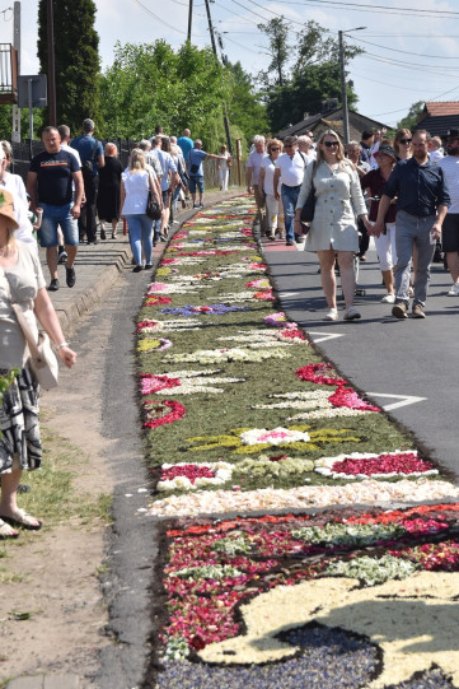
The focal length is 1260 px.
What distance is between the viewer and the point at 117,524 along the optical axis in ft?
21.2

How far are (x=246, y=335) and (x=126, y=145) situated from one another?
30.5 m

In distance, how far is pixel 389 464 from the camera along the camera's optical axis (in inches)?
287

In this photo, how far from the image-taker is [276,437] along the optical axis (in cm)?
814

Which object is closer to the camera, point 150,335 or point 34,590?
point 34,590

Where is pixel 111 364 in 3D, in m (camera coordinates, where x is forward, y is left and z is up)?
(11.80, 1.10, -0.19)

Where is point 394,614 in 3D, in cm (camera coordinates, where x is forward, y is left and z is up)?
(484, -63, -102)

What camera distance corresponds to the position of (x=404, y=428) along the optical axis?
27.2 ft

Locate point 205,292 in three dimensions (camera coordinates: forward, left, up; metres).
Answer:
(17.15, 0.33, 0.71)

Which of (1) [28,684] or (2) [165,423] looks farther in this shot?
(2) [165,423]

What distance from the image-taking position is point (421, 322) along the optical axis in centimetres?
1379

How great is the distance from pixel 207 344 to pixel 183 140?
20493mm

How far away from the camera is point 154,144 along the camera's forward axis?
2600 cm

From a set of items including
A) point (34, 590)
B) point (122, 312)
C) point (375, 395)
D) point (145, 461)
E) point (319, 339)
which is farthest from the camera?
point (122, 312)

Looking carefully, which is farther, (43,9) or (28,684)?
(43,9)

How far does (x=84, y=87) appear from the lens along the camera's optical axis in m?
51.7

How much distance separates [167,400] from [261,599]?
4702mm

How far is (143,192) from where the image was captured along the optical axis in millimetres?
18793

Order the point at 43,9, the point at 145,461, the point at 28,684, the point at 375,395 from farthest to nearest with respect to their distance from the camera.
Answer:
the point at 43,9 → the point at 375,395 → the point at 145,461 → the point at 28,684

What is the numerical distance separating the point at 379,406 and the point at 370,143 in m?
15.4

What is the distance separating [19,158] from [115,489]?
19.4 meters

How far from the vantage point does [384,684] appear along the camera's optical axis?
423 cm

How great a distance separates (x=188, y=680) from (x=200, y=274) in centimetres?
1509
